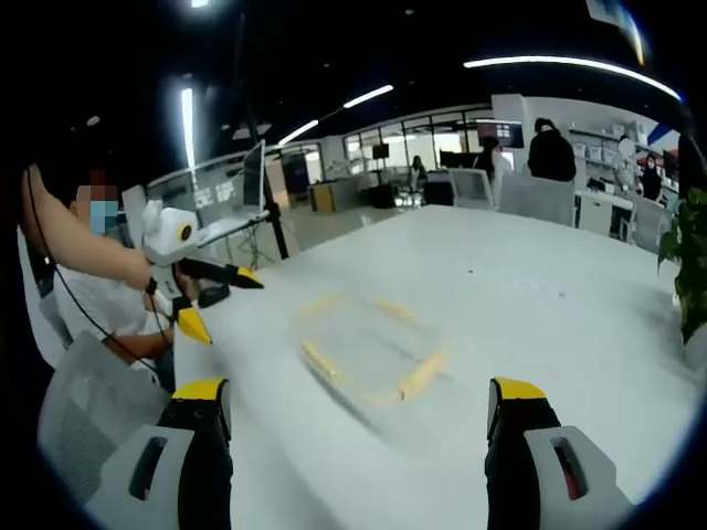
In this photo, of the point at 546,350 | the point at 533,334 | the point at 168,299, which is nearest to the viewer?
the point at 168,299

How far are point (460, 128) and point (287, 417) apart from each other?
6.082m

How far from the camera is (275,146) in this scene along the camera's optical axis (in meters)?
4.914

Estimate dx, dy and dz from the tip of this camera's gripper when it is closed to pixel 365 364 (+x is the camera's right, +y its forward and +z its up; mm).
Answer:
(-1, 170, -69)

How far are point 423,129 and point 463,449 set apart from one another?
237.56 inches

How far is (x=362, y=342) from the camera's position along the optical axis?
13.31 inches

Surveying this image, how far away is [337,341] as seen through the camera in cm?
34.8

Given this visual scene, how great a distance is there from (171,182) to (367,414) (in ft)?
19.304

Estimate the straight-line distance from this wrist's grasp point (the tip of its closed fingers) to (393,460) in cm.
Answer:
13.6

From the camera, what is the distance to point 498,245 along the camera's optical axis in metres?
0.581

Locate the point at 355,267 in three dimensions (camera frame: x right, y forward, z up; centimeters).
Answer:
(-0.6, 58.7, 1.1)

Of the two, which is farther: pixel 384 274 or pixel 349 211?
pixel 349 211

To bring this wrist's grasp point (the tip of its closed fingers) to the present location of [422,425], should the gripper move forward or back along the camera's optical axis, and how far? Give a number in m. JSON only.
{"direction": "forward", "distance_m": 0.074}

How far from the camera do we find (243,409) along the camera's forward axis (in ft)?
0.786

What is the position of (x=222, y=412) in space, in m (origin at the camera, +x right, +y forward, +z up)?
(-0.057, 0.073, -0.059)

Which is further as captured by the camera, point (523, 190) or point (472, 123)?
point (472, 123)

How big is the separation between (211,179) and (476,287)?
5.693m

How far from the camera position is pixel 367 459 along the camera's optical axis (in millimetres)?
175

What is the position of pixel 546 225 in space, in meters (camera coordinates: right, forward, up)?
(0.747, 0.693, 0.184)

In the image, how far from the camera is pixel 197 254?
296mm

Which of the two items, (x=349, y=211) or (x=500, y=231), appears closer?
(x=500, y=231)

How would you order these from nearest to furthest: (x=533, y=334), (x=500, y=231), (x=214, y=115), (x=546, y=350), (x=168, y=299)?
1. (x=168, y=299)
2. (x=546, y=350)
3. (x=533, y=334)
4. (x=500, y=231)
5. (x=214, y=115)

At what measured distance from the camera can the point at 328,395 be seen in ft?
0.844

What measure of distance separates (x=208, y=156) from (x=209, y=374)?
5.820 metres

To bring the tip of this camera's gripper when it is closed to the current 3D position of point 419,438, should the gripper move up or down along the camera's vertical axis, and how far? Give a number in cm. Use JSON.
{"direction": "down", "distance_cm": 11.4}

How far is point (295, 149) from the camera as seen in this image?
16.863 ft

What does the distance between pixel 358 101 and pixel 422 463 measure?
17.749 feet
